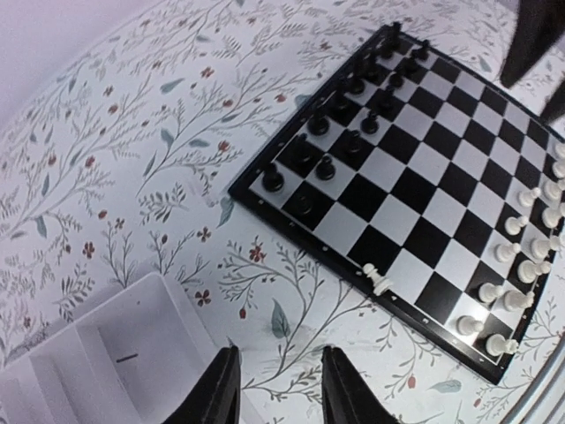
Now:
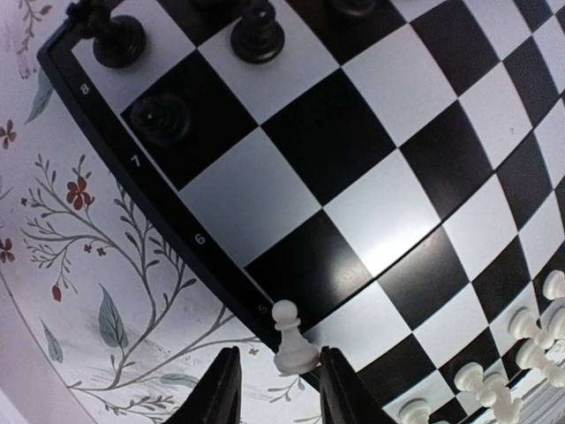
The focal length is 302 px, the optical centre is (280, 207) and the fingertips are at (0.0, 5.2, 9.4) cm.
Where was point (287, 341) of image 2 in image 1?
[375, 279]
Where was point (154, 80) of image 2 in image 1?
[291, 194]
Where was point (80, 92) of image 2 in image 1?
[258, 203]
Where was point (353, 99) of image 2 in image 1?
[366, 181]
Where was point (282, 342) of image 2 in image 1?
[373, 282]
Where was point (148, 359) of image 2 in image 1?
[303, 339]
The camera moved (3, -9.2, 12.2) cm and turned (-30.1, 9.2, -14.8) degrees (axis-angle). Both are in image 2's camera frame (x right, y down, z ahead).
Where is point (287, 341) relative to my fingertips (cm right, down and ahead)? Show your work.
In image 1: (375, 279)
Lens distortion: small
Without the rotation = (375, 279) rotated by (30.1, -9.2, 14.8) degrees = (323, 134)
Shift in y = 134 − 341 = -207 px
Pixels from centre = 134 − 207 = -73 px
Depth = (focal length × move down − pixels from centre × move ahead) / shift = (302 × (-9.2) − (-73) × 12.2) / (-207) = (-2778.4 − (-890.6)) / (-207) = -1887.8 / (-207) = 9.1 cm
Right of the camera ≈ 0.3 cm
Down from the camera ≈ 4.3 cm
From the fingertips = (right, down, depth) − fingertips = (0.3, 4.3, 9.1) − (0.0, 5.2, 9.4) = (0.3, -0.9, -0.3) cm
Between the fingers? yes
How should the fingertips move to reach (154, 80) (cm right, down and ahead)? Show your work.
In image 1: (291, 194)
Lens distortion: too large to triangulate
Depth ≈ 8.1 cm
Right of the camera ≈ -3.8 cm
Down from the camera ≈ -3.9 cm
From the fingertips = (right, down, depth) − fingertips = (-3.8, -3.9, 8.1) − (0.0, 5.2, 9.4) = (-3.8, -9.1, -1.3) cm
Between the fingers? no
